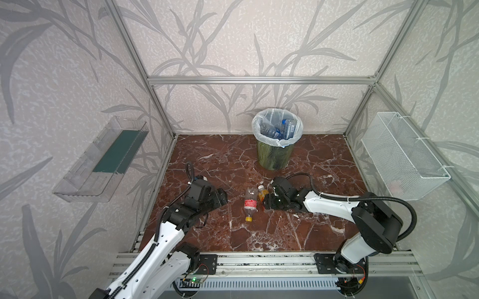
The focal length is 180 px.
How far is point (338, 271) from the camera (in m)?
0.73
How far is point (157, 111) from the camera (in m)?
1.09
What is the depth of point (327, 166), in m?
1.08
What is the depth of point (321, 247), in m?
0.80
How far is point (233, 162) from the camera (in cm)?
109.7
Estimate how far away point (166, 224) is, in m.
0.51
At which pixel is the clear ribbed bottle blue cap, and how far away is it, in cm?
(290, 125), 91.3 cm
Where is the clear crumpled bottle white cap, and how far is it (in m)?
(267, 128), 0.978 m
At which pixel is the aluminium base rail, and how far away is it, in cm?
(211, 270), 73.3 cm
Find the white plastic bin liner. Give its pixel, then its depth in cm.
(276, 114), 98.8 cm
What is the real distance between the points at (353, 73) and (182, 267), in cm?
116.3
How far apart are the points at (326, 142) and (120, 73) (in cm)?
116.9
